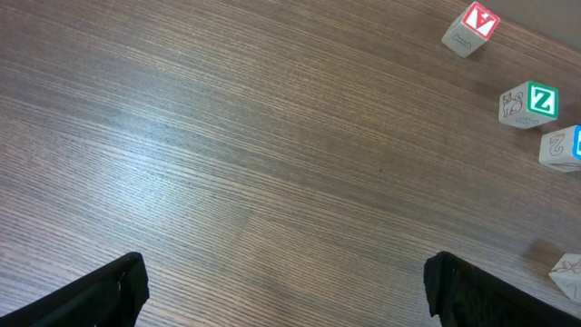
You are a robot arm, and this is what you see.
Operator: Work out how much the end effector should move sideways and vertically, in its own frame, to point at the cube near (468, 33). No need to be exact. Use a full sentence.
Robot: Aligning the claw with the cube near (468, 33) in gripper coordinates takes 16 centimeters to the right and 6 centimeters up.
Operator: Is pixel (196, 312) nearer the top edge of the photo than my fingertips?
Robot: No.
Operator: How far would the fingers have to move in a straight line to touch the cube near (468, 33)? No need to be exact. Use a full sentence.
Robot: Right now, the cube near (468, 33) is 28 centimeters from the gripper tips.
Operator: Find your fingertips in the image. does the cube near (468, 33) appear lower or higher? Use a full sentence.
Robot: In the image, the cube near (468, 33) appears higher than the fingertips.
